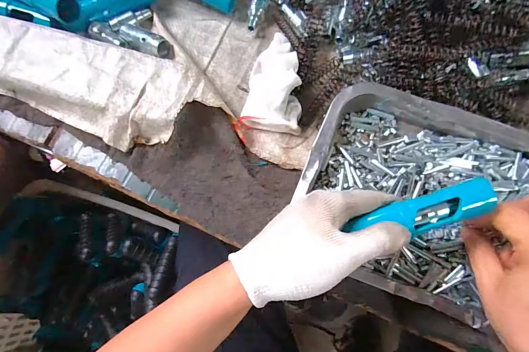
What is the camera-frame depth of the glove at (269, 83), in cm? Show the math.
Opposite edges: (282, 33), (266, 130)
True size across the line of sight ≈ 10.7 cm
Size in pixels = √((282 − 266)² + (130 − 33)²) = 98 px
Focal length ≈ 310 px
Depth = focal length × true size ÷ size in pixels = 310 × 10.7 ÷ 98 = 33.8 cm
